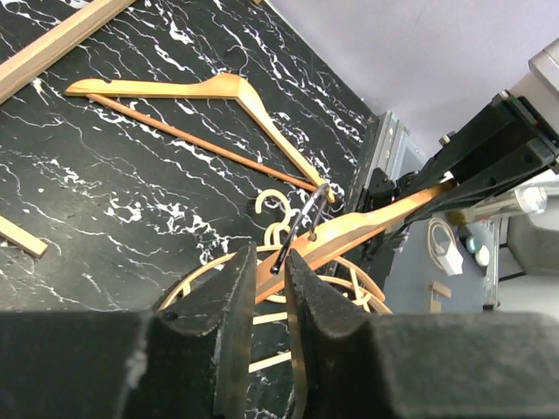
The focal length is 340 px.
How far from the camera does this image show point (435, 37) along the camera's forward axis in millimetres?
677

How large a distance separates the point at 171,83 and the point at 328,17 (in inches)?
15.87

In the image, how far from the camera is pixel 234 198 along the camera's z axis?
0.521m

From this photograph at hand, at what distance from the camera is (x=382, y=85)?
802mm

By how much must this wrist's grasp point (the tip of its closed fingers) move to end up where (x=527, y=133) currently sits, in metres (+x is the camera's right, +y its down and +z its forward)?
(0.204, -0.081, 0.121)

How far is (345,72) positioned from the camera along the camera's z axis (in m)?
0.795

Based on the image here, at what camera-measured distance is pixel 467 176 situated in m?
0.327

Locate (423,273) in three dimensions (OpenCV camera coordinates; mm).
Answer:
(337, 139, 766)

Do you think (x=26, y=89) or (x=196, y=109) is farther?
(x=196, y=109)

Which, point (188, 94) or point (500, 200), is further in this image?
point (500, 200)

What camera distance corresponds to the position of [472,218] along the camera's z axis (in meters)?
0.870

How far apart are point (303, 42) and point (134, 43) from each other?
0.376m

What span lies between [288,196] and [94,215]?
30.3 centimetres

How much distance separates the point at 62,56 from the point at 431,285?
2.617 ft

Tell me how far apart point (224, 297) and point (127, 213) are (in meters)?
0.372

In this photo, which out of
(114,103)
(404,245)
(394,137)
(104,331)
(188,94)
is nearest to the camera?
(104,331)

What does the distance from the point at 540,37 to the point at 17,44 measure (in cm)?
82.4

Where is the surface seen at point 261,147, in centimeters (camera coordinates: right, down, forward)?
(-2.0, -10.9, 58.0)

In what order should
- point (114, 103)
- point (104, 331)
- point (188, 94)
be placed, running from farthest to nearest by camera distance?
point (188, 94), point (114, 103), point (104, 331)

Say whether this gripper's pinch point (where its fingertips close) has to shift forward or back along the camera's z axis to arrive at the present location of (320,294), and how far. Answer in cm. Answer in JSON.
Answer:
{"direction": "back", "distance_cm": 5.7}

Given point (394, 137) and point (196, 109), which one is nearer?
point (196, 109)

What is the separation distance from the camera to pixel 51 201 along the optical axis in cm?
37.6

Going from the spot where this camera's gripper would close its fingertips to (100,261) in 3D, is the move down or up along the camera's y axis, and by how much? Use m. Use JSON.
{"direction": "down", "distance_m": 0.038}

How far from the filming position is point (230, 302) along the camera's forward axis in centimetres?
8.7

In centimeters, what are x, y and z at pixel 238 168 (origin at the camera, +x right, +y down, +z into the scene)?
(-5.4, -6.9, 54.1)

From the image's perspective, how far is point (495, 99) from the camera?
280 mm

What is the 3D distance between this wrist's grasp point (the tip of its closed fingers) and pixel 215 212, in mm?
357
